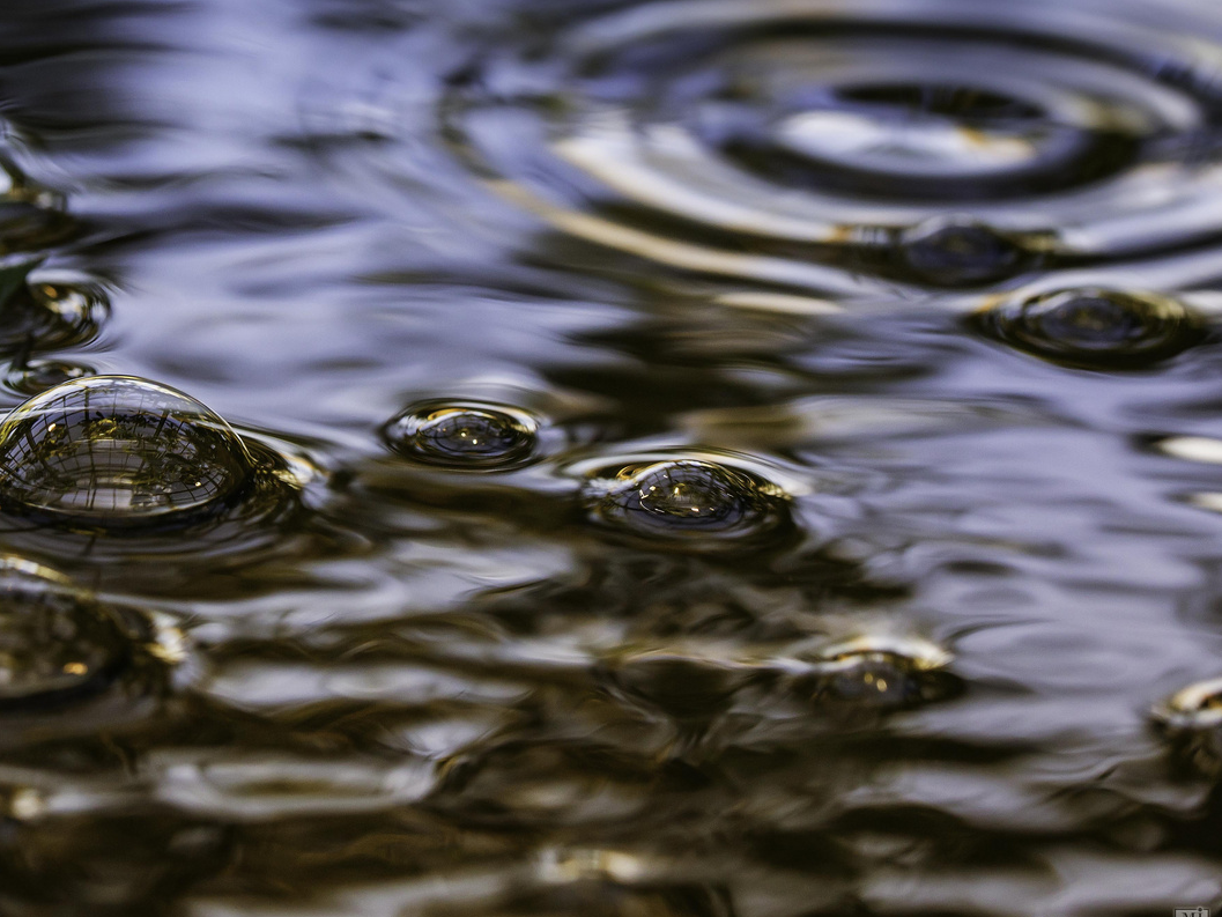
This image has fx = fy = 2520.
- distance from camera to the surface at column 878, row 707: 0.125 metres
- the bubble dome at column 112, row 457 z-depth: 0.136 metres
- more remote of the surface at column 809, row 267 and the surface at column 479, row 562: The surface at column 809, row 267
